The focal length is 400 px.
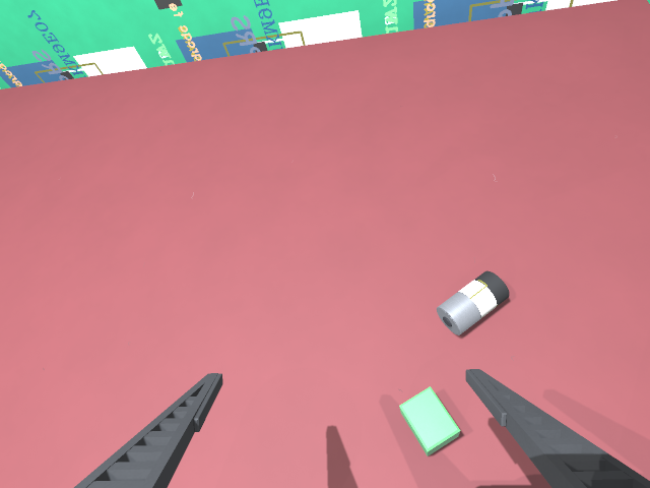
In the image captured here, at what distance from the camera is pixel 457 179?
39.8 centimetres

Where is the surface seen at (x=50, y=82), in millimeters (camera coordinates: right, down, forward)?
(-486, -285, 707)

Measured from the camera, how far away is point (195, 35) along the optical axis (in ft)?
1.986

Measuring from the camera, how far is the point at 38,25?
62.1 centimetres

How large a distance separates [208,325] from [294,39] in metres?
0.447

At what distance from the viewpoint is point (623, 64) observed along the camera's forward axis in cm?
44.0

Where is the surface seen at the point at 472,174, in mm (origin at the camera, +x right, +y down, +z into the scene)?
(147, -69, 398)

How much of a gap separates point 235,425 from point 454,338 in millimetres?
183

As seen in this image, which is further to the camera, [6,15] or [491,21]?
[6,15]

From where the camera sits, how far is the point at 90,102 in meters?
0.638

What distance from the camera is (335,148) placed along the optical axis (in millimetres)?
459

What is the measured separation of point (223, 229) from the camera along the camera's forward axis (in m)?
0.426

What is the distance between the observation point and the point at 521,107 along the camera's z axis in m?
0.435

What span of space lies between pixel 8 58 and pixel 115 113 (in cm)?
25.8

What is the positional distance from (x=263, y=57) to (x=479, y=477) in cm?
58.8

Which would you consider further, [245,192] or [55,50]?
[55,50]

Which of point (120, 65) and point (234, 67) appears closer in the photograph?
point (234, 67)

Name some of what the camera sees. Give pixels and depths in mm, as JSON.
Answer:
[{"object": "block", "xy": [429, 421], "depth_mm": 259}, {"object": "battery", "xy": [472, 302], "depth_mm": 298}]
